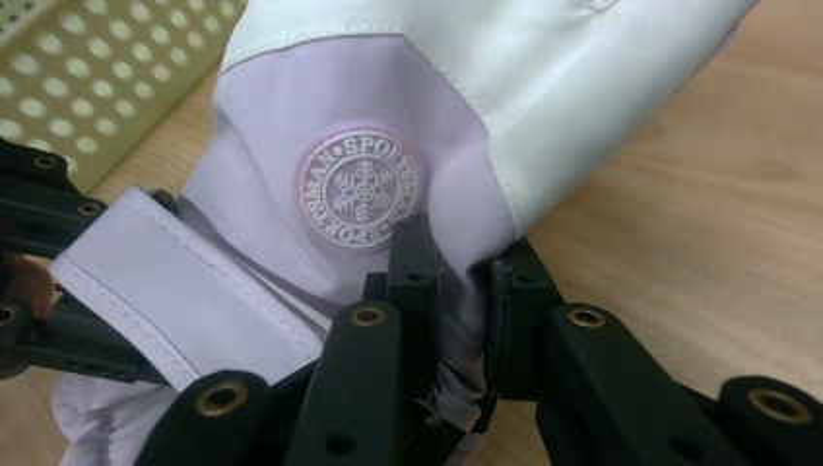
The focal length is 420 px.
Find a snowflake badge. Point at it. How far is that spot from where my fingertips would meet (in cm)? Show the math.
Where the fingertips would meet: at (444, 257), depth ~ 11.2 cm
Snowflake badge: at (358, 177), depth ~ 8.4 cm
Forward = object depth - fingertip depth = 8.4 - 11.2 = -2.8 cm
Right of the fingertips ~ -1.9 cm
Down from the fingertips ~ -1.7 cm
Distance = sqrt(forward**2 + right**2 + down**2) = sqrt((-2.8)**2 + (-1.9)**2 + (-1.7)**2) = 3.8 cm
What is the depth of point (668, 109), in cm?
18.8
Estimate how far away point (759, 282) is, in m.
0.15
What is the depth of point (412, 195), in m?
0.09
